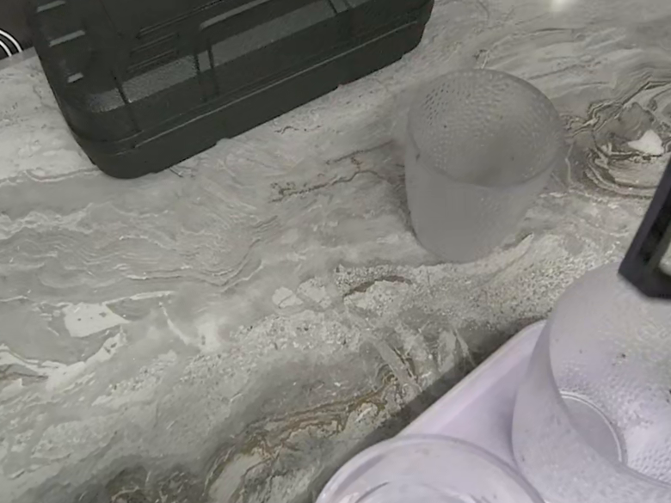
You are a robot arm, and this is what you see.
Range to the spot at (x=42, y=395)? 29 centimetres
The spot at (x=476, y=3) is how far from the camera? 45 centimetres
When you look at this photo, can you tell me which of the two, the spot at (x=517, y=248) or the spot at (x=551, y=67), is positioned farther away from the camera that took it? The spot at (x=551, y=67)
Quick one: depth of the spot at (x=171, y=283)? 33 centimetres
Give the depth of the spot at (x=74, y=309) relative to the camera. 32 centimetres
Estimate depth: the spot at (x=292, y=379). 30 centimetres
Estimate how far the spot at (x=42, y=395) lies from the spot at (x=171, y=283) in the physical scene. 9 centimetres
